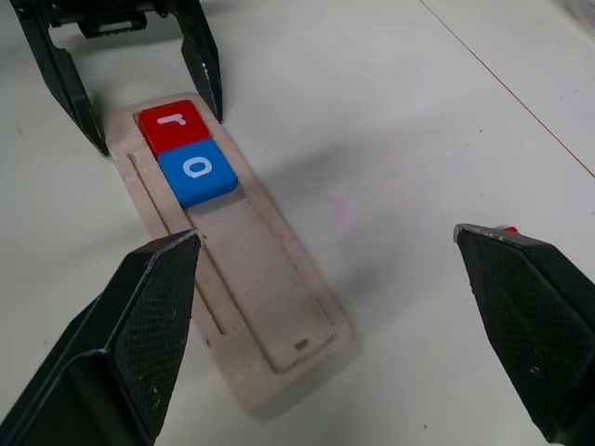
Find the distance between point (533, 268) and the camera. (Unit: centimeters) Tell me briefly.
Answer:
Roughly 7.0 centimeters.
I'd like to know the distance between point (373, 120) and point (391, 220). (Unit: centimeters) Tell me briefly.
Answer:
approx 7.7 centimeters
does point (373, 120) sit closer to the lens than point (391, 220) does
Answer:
No
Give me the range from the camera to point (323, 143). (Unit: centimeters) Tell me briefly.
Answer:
Estimated at 23.5 centimeters.
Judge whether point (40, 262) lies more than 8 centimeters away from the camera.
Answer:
Yes
